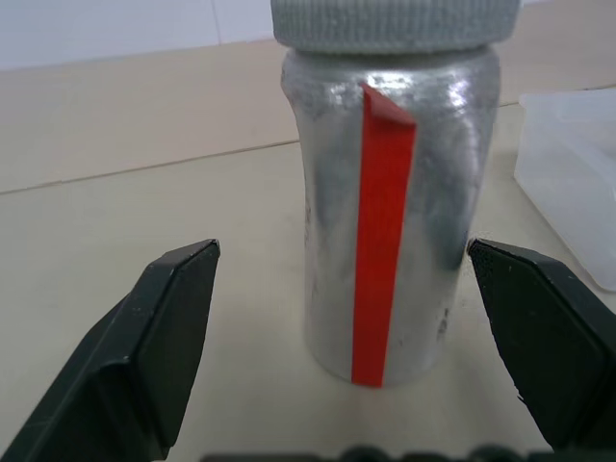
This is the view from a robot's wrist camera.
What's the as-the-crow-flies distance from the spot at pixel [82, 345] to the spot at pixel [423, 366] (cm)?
Close to 9.1 centimetres.
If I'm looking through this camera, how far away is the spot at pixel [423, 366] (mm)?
Roughly 113 millimetres from the viewpoint.
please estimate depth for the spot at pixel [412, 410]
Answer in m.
Close to 0.109 metres.
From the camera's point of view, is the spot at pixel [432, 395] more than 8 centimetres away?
yes
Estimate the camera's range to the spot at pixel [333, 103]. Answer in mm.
70 millimetres.
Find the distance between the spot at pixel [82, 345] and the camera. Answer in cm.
The camera is 6.1 centimetres from the spot at pixel [82, 345].
